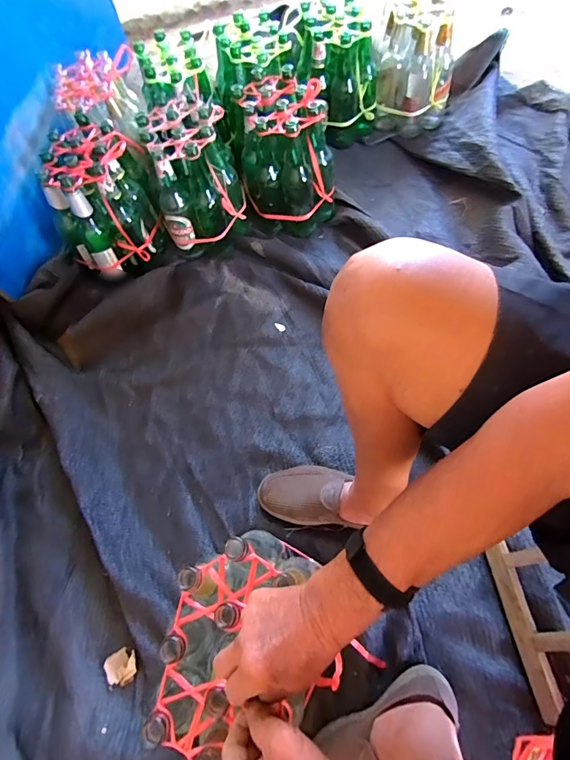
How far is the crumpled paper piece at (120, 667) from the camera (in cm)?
64.6
